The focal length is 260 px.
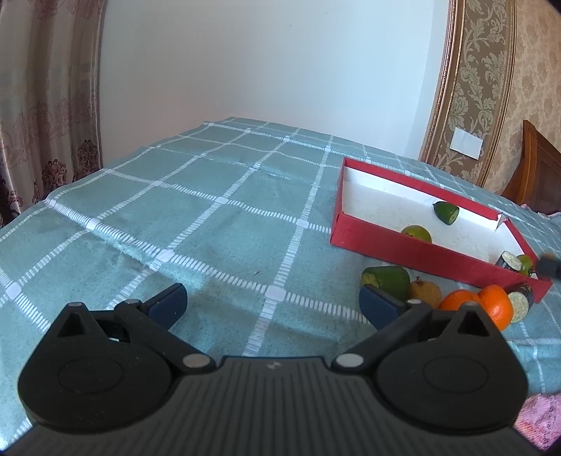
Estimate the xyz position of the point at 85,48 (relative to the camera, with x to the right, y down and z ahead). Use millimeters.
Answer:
(-666, -616, 581)

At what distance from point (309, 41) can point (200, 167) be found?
0.651 metres

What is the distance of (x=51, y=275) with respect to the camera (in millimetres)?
140

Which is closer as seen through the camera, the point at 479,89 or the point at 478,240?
the point at 478,240

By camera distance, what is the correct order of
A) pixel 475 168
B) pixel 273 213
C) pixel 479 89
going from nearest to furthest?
pixel 273 213, pixel 479 89, pixel 475 168

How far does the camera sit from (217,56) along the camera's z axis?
710 millimetres

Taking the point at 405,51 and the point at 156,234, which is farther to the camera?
the point at 405,51

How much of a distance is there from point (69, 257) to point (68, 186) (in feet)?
0.488

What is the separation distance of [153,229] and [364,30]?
88.5 cm

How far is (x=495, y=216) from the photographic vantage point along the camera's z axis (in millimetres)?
326

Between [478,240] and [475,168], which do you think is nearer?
[478,240]

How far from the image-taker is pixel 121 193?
25.4cm

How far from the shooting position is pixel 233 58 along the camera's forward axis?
2.351 feet

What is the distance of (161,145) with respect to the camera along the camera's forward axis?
40.1cm

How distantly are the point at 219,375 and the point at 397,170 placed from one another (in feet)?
1.761

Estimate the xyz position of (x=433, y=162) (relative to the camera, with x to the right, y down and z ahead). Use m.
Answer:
(0.579, -0.219, 0.802)

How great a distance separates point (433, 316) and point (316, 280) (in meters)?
0.114

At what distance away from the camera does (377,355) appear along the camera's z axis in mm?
62

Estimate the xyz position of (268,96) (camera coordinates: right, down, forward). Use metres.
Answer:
(-0.018, -0.412, 0.786)

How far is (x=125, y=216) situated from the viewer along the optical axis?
22.0cm

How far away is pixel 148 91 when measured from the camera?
75.0 centimetres

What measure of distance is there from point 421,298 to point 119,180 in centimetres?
33.9

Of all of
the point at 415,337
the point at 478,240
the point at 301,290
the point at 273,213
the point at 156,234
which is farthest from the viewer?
the point at 478,240
